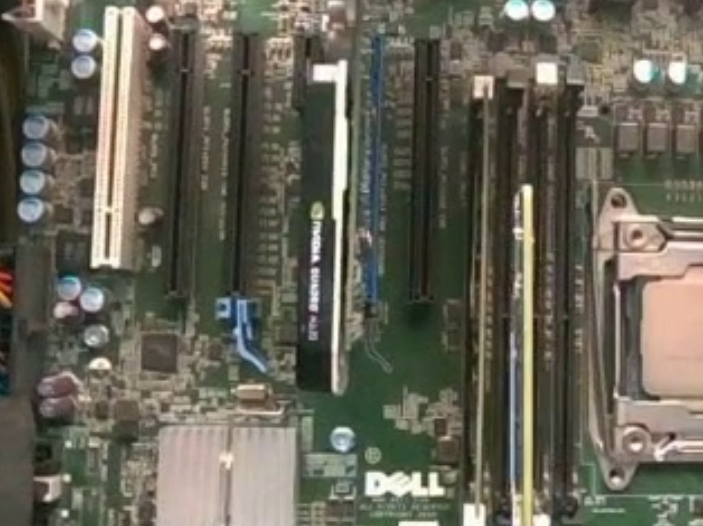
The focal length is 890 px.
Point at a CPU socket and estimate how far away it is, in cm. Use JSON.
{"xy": [697, 296], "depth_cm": 30.4}
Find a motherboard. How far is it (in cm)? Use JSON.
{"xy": [457, 245], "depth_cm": 30.6}
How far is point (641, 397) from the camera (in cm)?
30.1
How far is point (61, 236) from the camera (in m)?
0.291
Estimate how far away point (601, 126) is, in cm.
31.3
